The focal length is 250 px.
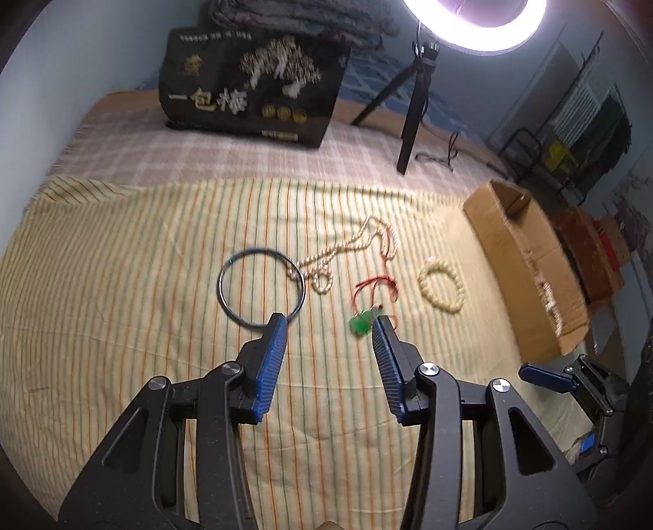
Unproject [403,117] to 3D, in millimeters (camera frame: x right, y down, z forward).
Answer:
(166, -305, 471)

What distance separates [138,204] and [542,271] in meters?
0.581

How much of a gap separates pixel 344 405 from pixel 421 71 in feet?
1.280

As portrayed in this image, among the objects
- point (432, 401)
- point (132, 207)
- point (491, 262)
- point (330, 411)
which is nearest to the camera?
point (432, 401)

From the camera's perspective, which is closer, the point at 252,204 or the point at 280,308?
the point at 280,308

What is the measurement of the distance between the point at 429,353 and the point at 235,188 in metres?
0.245

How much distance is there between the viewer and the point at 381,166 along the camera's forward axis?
334 mm

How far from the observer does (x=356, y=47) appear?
0.759m

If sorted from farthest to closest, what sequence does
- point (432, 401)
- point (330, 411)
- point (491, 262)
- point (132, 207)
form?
point (491, 262) → point (132, 207) → point (330, 411) → point (432, 401)

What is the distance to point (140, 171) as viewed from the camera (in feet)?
0.706

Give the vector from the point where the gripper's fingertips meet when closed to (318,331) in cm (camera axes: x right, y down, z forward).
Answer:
(-0.6, 2.3, 5.9)

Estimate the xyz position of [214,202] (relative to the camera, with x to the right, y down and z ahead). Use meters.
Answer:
(-0.108, -0.052, 0.222)

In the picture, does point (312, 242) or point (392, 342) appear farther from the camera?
point (312, 242)

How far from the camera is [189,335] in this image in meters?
0.157

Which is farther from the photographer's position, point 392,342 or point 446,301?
point 446,301

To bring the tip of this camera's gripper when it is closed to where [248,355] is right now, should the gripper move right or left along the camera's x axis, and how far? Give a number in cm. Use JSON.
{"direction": "left", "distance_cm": 2.9}

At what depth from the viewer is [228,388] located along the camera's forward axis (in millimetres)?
68

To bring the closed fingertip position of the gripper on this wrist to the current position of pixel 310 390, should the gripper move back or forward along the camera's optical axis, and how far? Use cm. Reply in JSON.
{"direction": "forward", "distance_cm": 3.3}

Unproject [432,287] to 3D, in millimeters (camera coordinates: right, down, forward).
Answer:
(109, 31, 243)

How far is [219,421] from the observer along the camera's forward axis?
0.169 feet

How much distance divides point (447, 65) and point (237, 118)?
1.732 m

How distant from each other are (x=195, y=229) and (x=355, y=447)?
223mm

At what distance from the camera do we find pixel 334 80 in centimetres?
24.3

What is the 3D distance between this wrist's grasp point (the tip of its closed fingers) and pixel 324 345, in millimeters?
63

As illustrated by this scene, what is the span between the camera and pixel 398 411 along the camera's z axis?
6.7 cm

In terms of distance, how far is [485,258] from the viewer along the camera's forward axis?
29.3 centimetres

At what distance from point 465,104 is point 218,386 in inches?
84.45
